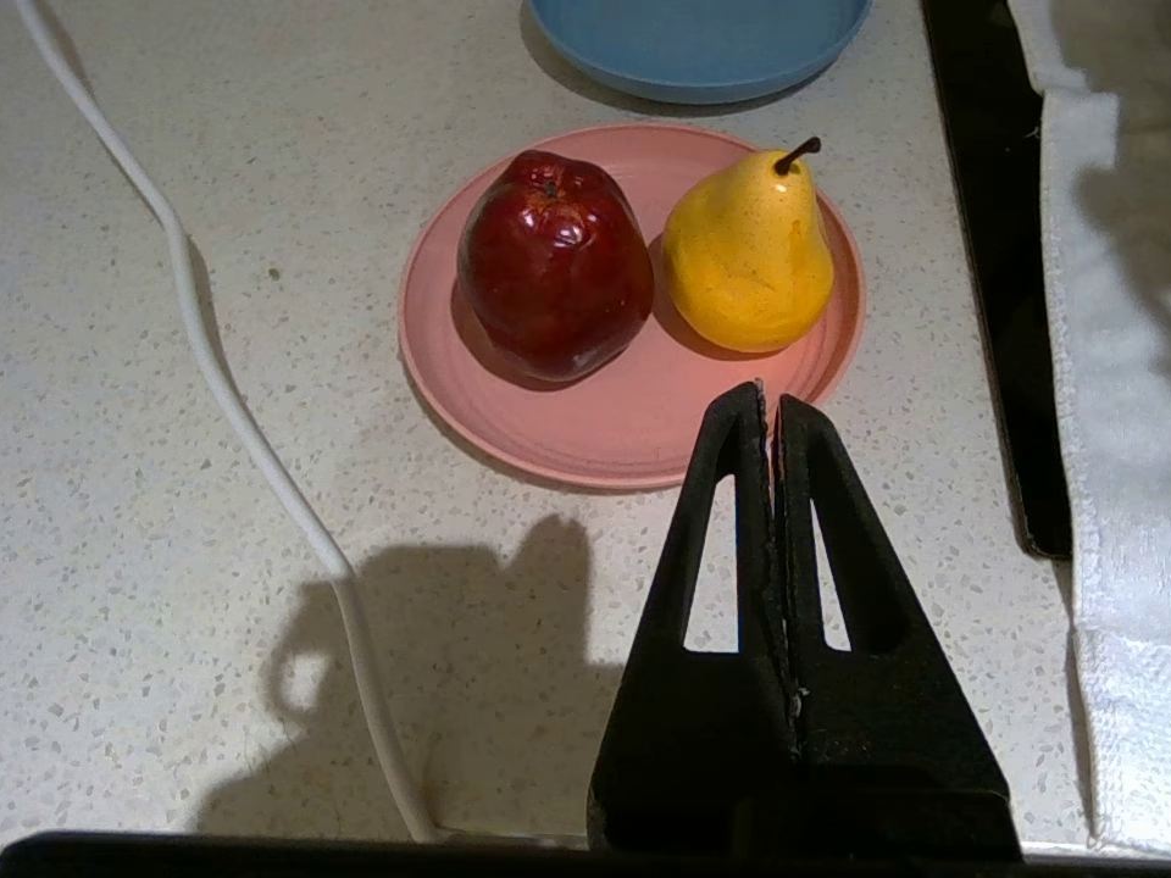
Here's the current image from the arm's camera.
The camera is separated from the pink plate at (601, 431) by 314 millimeters.
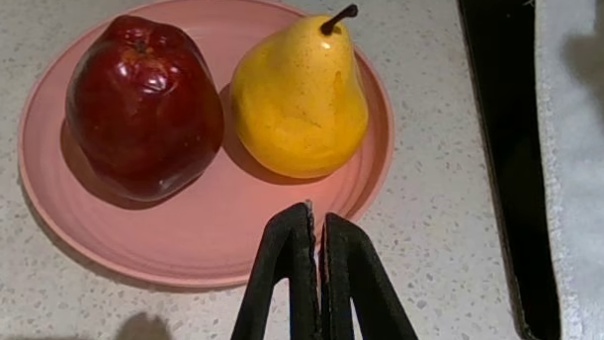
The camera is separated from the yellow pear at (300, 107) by 290 millimeters.
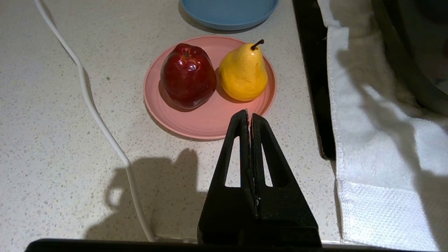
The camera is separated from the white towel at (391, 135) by 310 millimeters.
